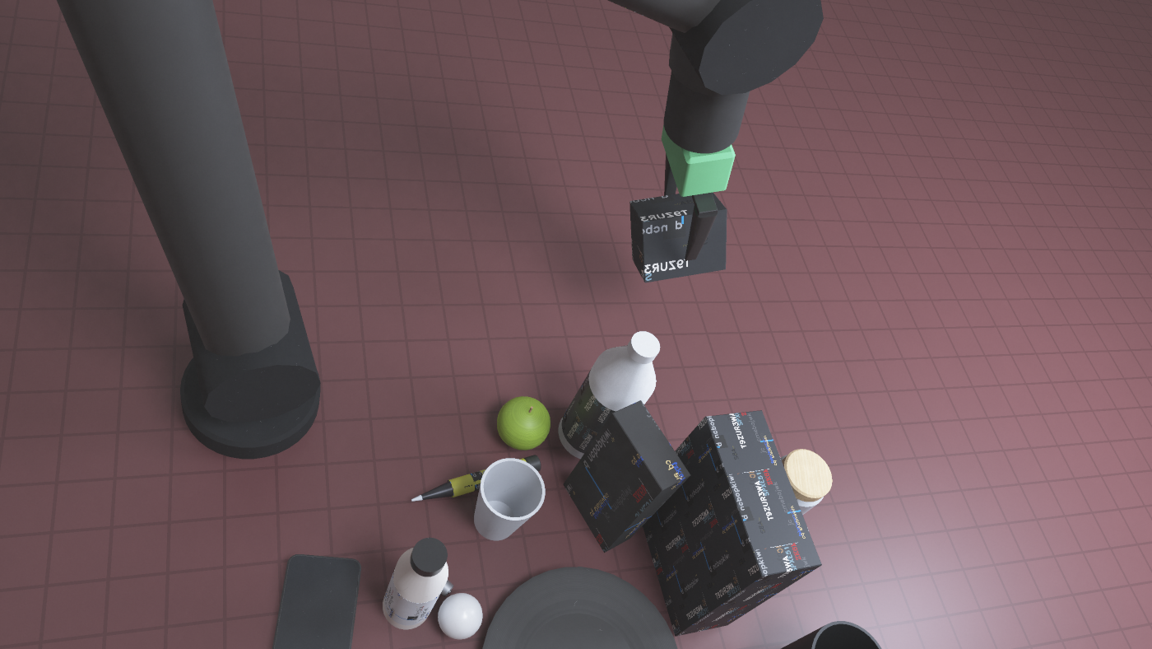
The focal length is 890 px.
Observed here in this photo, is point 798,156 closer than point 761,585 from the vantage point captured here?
No

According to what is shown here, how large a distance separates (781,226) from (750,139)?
0.578 ft

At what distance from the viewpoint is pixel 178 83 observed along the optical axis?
0.515m

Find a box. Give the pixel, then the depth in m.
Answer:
(624, 476), 0.867 m

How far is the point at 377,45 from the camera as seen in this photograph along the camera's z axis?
1.283m

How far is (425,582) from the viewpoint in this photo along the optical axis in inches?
29.95

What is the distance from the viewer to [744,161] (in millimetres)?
1377

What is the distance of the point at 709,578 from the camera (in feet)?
2.798

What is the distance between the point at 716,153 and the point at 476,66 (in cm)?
62.2

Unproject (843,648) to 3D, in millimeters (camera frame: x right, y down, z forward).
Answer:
(278, 337, 921)

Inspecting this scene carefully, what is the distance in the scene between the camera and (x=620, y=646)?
35.54 inches

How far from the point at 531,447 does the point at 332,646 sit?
0.931 feet

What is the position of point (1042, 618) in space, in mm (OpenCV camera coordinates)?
(565, 355, 1073)

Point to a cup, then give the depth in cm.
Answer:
[508,497], 94.2 cm

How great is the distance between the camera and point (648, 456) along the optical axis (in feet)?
2.733

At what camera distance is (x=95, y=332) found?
0.928 meters

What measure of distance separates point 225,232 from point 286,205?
0.464 meters

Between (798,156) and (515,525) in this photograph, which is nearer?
(515,525)

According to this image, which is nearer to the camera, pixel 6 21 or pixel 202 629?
pixel 202 629
